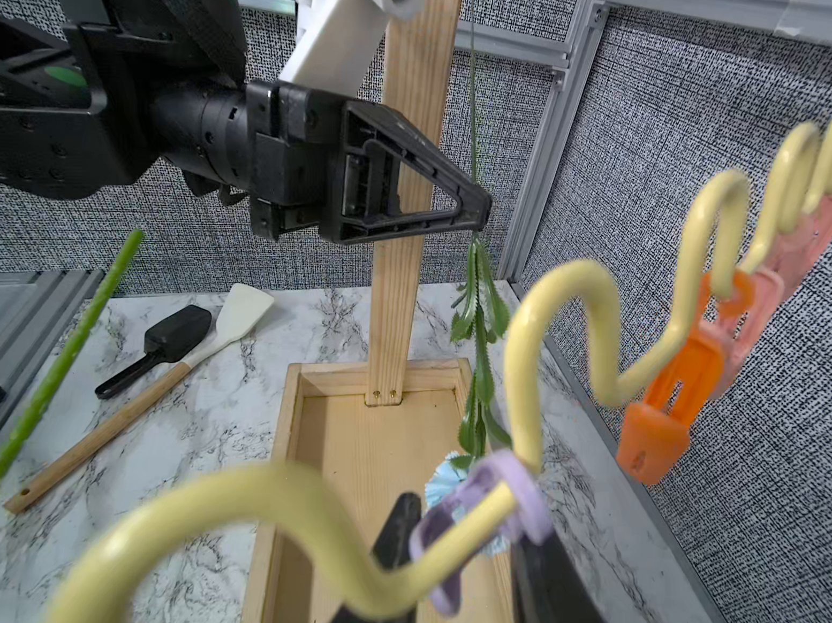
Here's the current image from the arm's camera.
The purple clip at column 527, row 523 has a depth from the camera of 6.9 centimetres.
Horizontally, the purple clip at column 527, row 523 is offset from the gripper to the right.
